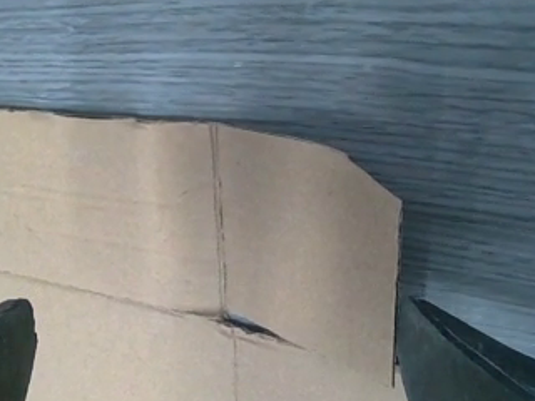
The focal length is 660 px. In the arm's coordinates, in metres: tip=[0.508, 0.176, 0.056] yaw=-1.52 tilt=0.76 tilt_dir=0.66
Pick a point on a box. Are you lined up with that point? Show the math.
Box: pixel (206, 268)
Going straight down, the gripper lands at: (270, 265)
Offset right in the picture ≈ -0.020 m
Offset up in the picture ≈ -0.005 m
Picture right, in the arm's axes = (cos(yaw), sin(yaw)) = (cos(-1.52), sin(-1.52)) = (0.051, -0.999)
Picture up, in the arm's axes = (-sin(yaw), cos(yaw)) = (0.999, 0.051)
Move = offset right · picture right + offset up · picture up = -0.020 · (0.051, -0.999) + (-0.005) · (0.999, 0.051) = (-0.006, 0.020) m
Target = tip + move = (0.508, 0.176) + (-0.006, 0.020) = (0.502, 0.196) m
Length of the move = √((-0.006)² + 0.020²) = 0.021 m
Lined up (within 0.02 m)? 0.021 ≥ 0.02, so no
